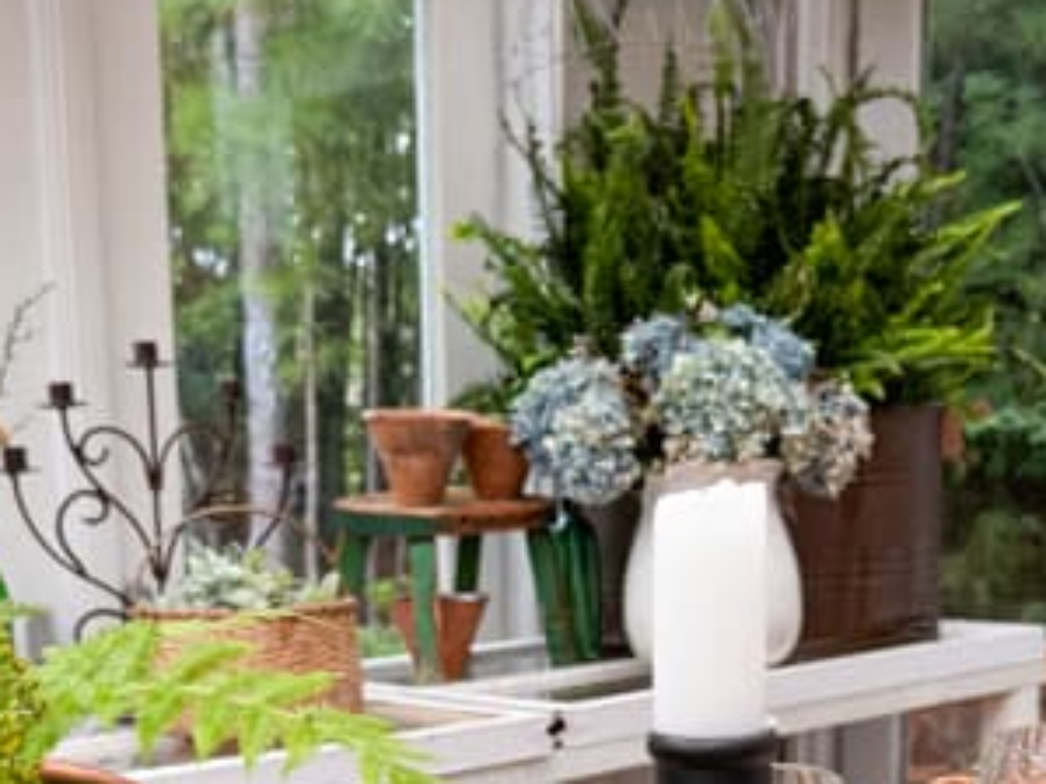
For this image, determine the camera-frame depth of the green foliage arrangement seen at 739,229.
2.46 m
